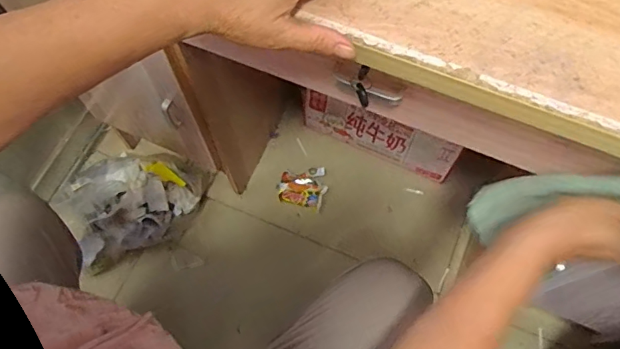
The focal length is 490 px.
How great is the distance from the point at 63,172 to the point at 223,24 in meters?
0.91

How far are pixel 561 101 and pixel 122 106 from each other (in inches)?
38.43

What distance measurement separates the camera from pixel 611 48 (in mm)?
351

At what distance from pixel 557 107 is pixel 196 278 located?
0.84 m

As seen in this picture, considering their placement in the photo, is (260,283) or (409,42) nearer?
(409,42)

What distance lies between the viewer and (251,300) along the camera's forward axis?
3.304 feet

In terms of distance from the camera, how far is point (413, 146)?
0.98 metres

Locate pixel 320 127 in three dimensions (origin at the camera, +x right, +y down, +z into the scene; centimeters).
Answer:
(2.4, -10.5, 108.6)

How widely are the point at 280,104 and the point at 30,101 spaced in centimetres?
81.2

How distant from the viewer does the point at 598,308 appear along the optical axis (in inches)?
28.29

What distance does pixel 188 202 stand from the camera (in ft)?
3.26

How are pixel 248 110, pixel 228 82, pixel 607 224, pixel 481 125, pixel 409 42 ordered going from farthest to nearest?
pixel 248 110 → pixel 228 82 → pixel 481 125 → pixel 607 224 → pixel 409 42

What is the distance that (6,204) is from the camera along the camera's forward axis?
2.120 ft

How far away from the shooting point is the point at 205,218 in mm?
1055

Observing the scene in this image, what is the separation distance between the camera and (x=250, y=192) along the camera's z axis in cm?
107.8

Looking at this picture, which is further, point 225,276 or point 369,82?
point 225,276

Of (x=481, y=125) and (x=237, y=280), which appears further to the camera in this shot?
(x=237, y=280)

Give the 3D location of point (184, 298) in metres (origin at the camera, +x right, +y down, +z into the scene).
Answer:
(-0.258, 0.255, 1.001)

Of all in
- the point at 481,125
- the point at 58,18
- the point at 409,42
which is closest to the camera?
the point at 58,18

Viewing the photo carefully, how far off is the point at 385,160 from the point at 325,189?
0.15 m

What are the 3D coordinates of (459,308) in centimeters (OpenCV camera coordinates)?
(12.4, 11.0, 40.3)

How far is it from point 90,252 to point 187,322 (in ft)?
0.78

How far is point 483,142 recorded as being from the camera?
0.47m
